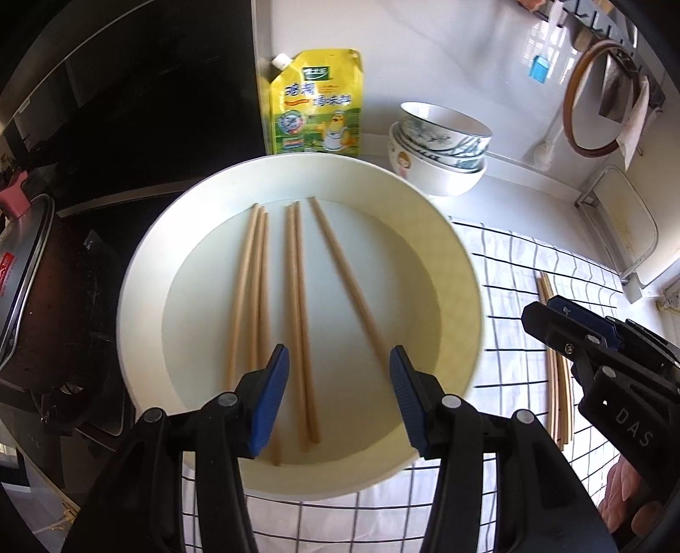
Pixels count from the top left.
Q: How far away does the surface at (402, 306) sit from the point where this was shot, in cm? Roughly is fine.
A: Approximately 23 cm
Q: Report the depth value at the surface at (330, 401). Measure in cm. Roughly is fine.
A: Approximately 19 cm
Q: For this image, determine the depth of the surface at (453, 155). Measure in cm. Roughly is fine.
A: Approximately 24 cm
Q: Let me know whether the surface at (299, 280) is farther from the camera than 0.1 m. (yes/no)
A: Yes
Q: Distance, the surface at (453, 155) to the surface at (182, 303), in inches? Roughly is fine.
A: Approximately 13 in
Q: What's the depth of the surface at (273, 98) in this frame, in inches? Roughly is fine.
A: Approximately 11 in
